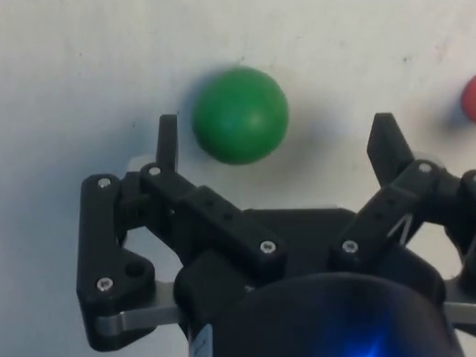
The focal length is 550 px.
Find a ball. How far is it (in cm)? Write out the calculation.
Location: (240, 115)
Edges: (239, 66), (239, 164)
Apparent size = 164 - 66 = 98 px
Physical size ≈ 4.4 cm
Distance = focal length × physical size / apparent size = 550 × 4.4 / 98 = 24.7 cm
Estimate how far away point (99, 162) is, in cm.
28.7
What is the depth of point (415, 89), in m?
0.278
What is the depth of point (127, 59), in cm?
25.6
